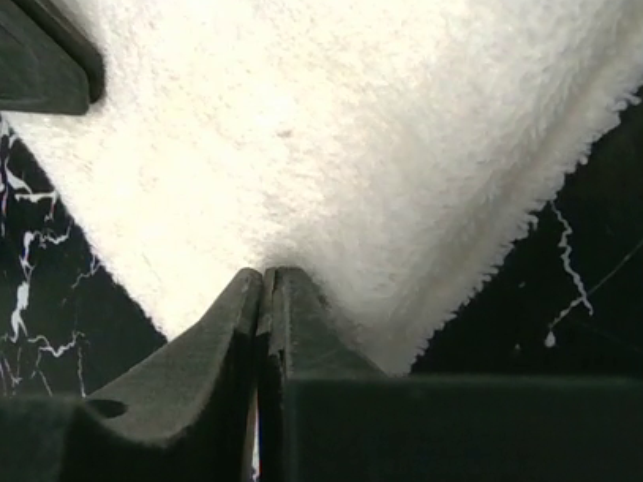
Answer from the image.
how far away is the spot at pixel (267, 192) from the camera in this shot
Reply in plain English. From the viewpoint of this photo, the spot at pixel (267, 192) is 14.7 centimeters away.
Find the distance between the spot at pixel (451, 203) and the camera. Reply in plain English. From the lens, the spot at pixel (451, 203) is about 12.2 centimeters away.
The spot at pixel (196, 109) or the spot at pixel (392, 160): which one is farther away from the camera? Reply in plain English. Of the two, the spot at pixel (196, 109) and the spot at pixel (392, 160), the farther is the spot at pixel (196, 109).
